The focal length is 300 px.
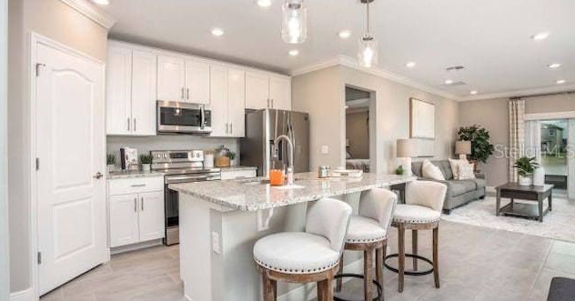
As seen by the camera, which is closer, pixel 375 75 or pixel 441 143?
pixel 375 75

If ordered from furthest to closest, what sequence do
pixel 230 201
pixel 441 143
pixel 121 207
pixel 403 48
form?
pixel 441 143 > pixel 403 48 > pixel 121 207 > pixel 230 201

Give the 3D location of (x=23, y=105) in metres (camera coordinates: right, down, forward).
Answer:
(-2.01, -0.34, 2.32)

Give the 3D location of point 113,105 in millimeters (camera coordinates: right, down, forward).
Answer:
(-2040, -532, 3568)

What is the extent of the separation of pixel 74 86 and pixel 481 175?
7681mm

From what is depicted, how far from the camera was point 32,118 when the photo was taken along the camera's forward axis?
2.40 meters

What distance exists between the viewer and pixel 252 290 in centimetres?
202

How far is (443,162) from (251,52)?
5.05m

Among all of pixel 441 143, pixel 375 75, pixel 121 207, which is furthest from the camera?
pixel 441 143

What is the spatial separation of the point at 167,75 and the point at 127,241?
2097mm

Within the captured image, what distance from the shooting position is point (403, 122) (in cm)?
607

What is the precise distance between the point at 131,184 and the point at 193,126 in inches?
43.1

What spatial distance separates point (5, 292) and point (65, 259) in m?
2.26

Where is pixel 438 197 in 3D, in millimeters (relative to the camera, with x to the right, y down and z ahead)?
(1271, 397, 2559)

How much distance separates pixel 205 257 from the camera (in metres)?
2.10

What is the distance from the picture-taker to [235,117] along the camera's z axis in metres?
4.65

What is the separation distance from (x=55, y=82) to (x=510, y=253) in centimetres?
483

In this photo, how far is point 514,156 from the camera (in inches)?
293

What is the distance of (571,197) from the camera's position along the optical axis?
6.84 meters

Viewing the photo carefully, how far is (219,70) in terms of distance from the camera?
14.6 ft

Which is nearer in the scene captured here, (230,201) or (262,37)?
(230,201)

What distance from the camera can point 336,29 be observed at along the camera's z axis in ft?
11.6

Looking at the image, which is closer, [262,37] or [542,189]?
[262,37]
